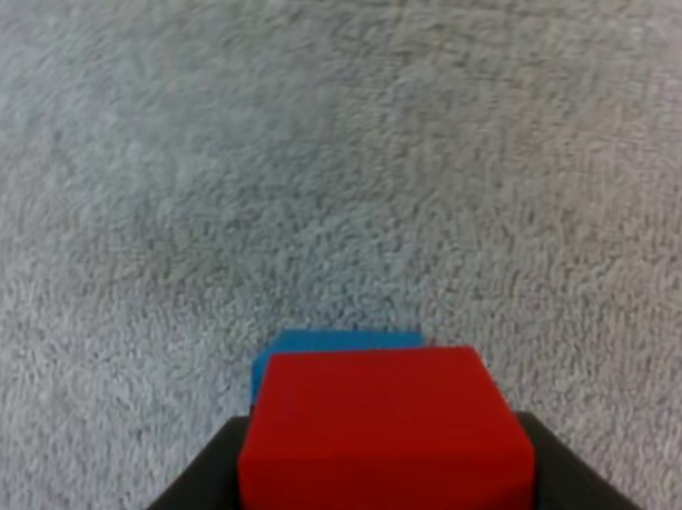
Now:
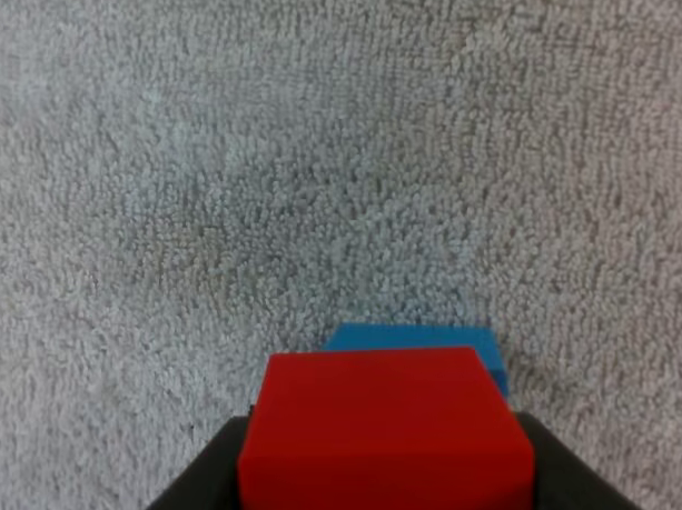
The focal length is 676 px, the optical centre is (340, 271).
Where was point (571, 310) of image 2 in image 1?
[491, 315]
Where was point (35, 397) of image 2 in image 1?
out of view
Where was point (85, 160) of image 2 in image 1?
[40, 176]
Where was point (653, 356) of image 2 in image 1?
[564, 356]
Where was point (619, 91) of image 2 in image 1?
[532, 120]
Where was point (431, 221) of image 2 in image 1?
[366, 235]
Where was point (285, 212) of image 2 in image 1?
[232, 226]
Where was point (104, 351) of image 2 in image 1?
[54, 360]
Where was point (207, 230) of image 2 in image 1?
[157, 243]
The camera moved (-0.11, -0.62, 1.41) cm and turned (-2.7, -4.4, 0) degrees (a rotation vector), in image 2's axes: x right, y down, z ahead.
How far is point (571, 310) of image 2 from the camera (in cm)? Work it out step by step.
Match in image 1: (491, 315)
Lens distortion: small
Without the rotation = (491, 315) rotated by (2.7, 4.4, 0) degrees = (546, 284)
Shift in y = 284 - 310 = -26 px
Pixels from centre = 284 - 271 = 13 px
Depth = (focal length · move down - pixels from centre · move ahead) / shift = (676 · (-0.62) - 13 · 1.41) / (-26) = (-419.12 - 18.33) / (-26) = -437.45 / (-26) = 16.8 cm
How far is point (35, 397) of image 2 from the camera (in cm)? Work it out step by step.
Match in image 1: out of view, so can't triangulate
Depth ≈ 19.2 cm
